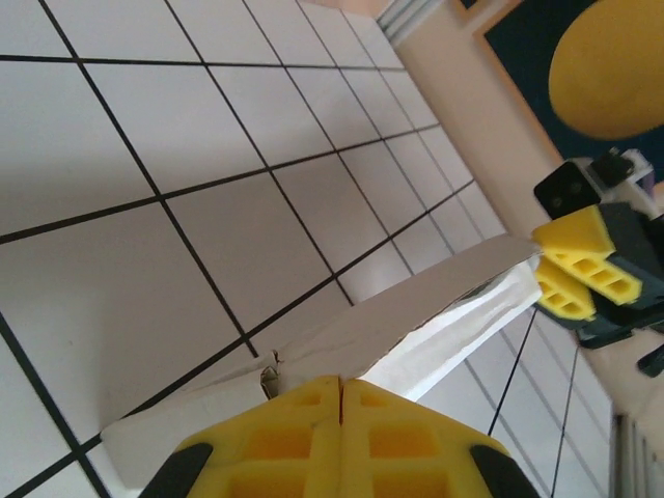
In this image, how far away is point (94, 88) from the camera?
251 mm

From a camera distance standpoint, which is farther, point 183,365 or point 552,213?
point 552,213

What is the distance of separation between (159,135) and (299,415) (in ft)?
0.808

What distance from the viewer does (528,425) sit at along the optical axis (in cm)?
42.8

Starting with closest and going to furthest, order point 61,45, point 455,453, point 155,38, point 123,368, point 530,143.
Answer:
point 455,453, point 123,368, point 61,45, point 155,38, point 530,143

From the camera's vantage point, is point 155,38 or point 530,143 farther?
point 530,143

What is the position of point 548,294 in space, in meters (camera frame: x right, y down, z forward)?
(0.132, 0.026, 0.247)

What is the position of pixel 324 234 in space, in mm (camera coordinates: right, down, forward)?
(-5, -13, 338)

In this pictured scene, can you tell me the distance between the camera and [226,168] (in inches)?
11.66

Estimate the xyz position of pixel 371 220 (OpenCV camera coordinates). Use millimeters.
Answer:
(40, -29, 393)

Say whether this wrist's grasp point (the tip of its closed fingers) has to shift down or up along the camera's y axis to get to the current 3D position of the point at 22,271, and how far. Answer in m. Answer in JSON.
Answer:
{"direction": "up", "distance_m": 0.025}

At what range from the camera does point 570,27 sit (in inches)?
21.36

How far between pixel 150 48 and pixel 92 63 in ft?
0.171

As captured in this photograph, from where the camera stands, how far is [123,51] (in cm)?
27.8

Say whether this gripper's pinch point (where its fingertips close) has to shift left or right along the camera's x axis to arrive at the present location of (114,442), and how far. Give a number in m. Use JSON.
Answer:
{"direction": "left", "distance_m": 0.094}

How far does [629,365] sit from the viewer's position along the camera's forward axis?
2.047ft

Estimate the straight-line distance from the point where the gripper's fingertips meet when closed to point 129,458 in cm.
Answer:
12.6

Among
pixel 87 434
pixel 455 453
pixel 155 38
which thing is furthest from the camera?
pixel 155 38

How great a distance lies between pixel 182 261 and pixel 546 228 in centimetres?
21.3

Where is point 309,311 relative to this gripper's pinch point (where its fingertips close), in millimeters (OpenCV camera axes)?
(-16, 9, 199)

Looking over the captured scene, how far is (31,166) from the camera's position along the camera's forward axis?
20.7 centimetres

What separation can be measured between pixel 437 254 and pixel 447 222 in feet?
0.222

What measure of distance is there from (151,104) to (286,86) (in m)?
0.153

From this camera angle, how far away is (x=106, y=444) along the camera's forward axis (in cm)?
17.9

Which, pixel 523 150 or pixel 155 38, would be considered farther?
pixel 523 150

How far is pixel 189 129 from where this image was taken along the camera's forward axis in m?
0.288

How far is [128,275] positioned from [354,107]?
1.096 ft
